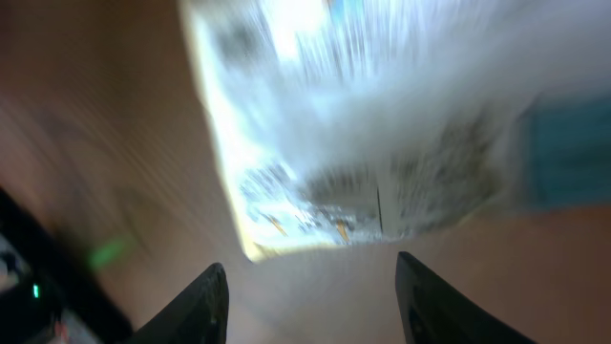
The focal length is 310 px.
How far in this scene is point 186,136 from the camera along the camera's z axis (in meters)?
0.199

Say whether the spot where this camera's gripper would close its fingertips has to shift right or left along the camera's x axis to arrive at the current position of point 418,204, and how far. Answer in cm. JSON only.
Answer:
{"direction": "right", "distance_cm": 5.5}

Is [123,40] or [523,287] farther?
[123,40]

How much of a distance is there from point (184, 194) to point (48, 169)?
191 millimetres

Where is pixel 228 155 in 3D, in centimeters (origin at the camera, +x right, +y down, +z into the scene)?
(-4.5, -0.9, 18.8)

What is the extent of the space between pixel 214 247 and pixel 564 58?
21.6 cm

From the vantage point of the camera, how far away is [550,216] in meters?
0.122

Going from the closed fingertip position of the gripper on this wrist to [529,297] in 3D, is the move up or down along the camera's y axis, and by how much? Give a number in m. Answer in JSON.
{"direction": "down", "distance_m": 0.022}

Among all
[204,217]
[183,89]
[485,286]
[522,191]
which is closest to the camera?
[522,191]

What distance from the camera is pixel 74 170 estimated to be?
0.281 meters

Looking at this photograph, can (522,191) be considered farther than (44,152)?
No

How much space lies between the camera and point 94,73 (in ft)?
0.725

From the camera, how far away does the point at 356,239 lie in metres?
0.167

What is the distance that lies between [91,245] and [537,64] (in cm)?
38.5

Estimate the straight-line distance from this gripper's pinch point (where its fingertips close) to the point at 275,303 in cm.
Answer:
13.5

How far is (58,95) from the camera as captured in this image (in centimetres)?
25.1

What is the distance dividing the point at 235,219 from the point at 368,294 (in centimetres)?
9.5

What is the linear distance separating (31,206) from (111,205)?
0.168 meters

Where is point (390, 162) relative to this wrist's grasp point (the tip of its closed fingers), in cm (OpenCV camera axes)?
(4.1, -3.8, 4.9)

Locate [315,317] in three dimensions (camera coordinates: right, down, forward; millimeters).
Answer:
(8, 96, 203)

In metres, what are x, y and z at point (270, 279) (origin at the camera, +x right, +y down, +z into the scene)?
(-0.022, 0.074, 0.209)

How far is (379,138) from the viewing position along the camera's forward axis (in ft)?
0.468

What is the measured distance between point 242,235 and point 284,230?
0.035m

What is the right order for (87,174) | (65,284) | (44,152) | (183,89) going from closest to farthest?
(183,89), (87,174), (44,152), (65,284)

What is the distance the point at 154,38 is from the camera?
0.604 ft

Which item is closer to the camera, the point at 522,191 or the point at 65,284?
the point at 522,191

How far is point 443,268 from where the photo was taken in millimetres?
150
